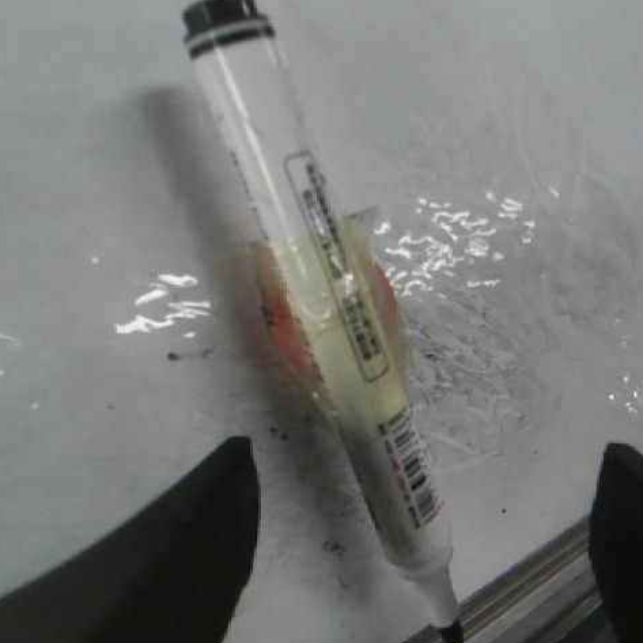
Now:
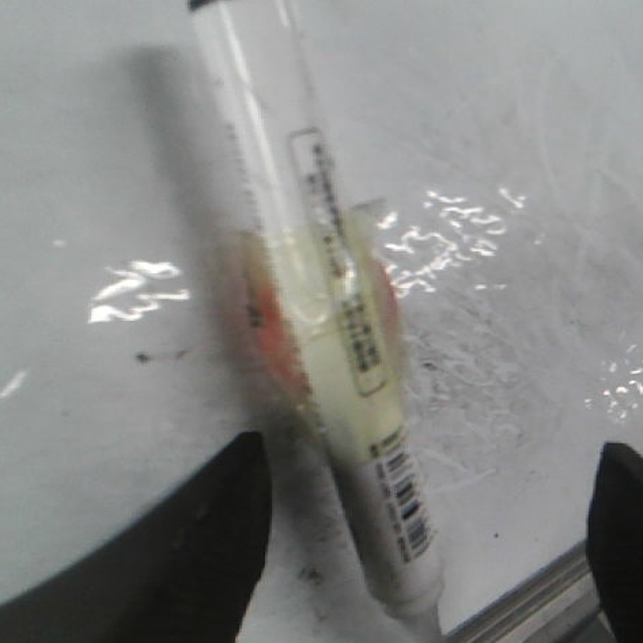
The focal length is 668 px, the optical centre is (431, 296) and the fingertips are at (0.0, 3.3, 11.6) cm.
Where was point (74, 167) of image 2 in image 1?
[102, 195]
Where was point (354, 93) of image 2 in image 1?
[342, 115]
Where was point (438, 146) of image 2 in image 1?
[424, 157]
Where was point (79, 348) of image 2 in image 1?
[118, 350]
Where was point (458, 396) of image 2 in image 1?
[460, 383]
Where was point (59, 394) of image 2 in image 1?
[104, 390]
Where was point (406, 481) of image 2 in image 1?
[413, 456]
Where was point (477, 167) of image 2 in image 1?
[462, 175]
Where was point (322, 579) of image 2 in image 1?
[344, 551]
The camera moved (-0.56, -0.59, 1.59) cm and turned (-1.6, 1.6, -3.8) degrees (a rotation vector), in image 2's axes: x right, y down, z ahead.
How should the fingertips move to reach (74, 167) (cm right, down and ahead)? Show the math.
In image 1: (102, 195)
Lens distortion: small
Corrected for the turn = (102, 195) rotated by (1.6, -1.6, 3.8) degrees = (85, 152)
Shift in y = 152 − 167 = -15 px
Pixels from centre = 152 − 296 = -144 px
Depth = (focal length × move down − pixels from centre × move ahead) / shift = (668 × (-0.59) − (-144) × 1.59) / (-15) = (-394.12 − (-228.96)) / (-15) = -165.16 / (-15) = 11.0 cm
Right of the camera = (x − centre x) × depth / focal length = (74 − 431) × 11.0 / 668 = -5.9 cm
Down from the camera = (y − centre y) × depth / focal length = (167 − 296) × 11.0 / 668 = -2.1 cm
From the fingertips = (right, down, depth) − fingertips = (-5.9, -2.1, 11.0) − (0.0, 3.3, 11.6) = (-5.9, -5.4, -0.6) cm
Between the fingers? no
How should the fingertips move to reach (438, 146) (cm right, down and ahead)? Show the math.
In image 1: (424, 157)
Lens distortion: small
Corrected for the turn = (424, 157) rotated by (1.6, -1.6, 3.8) degrees = (415, 137)
Shift in x = 415 − 438 = -23 px
Pixels from centre = 415 − 431 = -16 px
Depth = (focal length × move right − pixels from centre × move ahead) / shift = (668 × (-0.56) − (-16) × 1.59) / (-23) = (-374.08 − (-25.44)) / (-23) = -348.64 / (-23) = 15.2 cm
Right of the camera = (x − centre x) × depth / focal length = (438 − 431) × 15.2 / 668 = 0.2 cm
Down from the camera = (y − centre y) × depth / focal length = (146 − 296) × 15.2 / 668 = -3.4 cm
From the fingertips = (right, down, depth) − fingertips = (0.2, -3.4, 15.2) − (0.0, 3.3, 11.6) = (0.2, -6.7, 3.6) cm
Between the fingers? no
